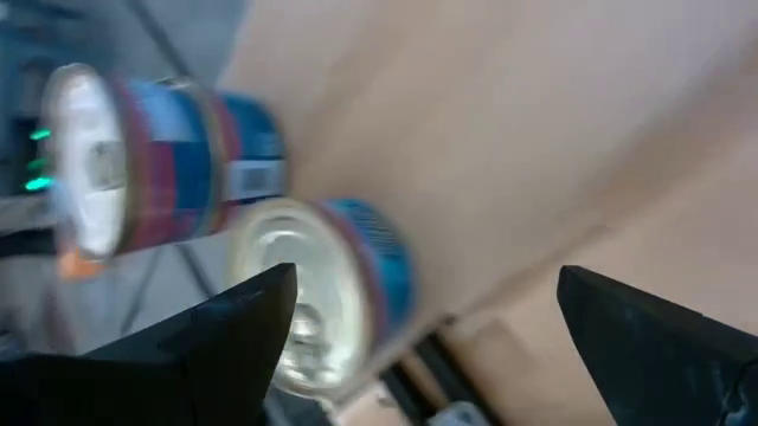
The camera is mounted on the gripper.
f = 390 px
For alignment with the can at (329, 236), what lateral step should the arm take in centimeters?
2.9 centimeters left

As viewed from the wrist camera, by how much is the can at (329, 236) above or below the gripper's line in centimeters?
0.2 centimeters up

